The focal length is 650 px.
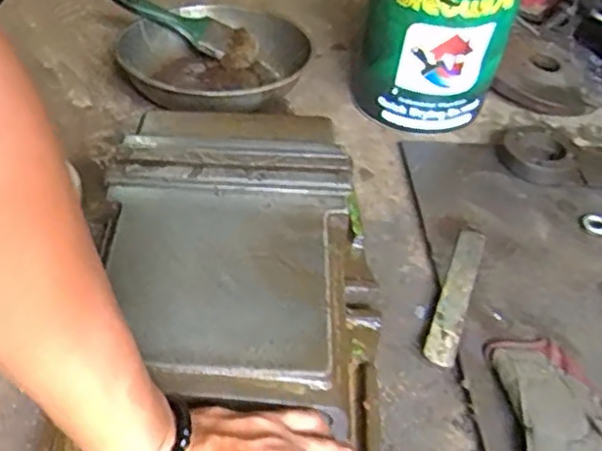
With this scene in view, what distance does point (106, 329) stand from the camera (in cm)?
28.9

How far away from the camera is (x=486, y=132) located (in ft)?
2.73

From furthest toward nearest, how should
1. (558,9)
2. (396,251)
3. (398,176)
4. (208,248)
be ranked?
(558,9) → (398,176) → (396,251) → (208,248)

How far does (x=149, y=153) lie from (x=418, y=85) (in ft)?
1.18

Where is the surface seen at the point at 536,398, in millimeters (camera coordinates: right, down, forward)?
(184, 137, 542)

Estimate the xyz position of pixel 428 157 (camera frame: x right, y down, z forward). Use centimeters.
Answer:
(14.6, -7.9, 78.5)

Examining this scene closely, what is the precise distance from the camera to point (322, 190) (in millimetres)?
529

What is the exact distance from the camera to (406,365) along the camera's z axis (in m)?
0.58

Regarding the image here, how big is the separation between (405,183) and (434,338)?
0.22 meters

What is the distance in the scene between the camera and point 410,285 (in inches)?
25.52

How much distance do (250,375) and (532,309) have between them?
0.32 metres

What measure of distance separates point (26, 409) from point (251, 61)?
1.861ft

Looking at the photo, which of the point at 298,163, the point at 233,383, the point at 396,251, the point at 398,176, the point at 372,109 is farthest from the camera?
the point at 372,109

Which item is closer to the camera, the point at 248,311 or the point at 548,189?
the point at 248,311

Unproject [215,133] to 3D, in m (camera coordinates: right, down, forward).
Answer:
(-0.078, -0.083, 0.584)

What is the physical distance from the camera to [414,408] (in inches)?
21.87

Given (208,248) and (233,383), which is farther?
(208,248)

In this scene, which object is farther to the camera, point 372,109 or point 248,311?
point 372,109

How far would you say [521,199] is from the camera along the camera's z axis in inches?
29.26

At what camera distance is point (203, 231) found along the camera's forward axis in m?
0.49

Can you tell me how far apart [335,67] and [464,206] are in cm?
31.1

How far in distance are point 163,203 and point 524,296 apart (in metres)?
0.35

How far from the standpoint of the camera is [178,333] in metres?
0.43
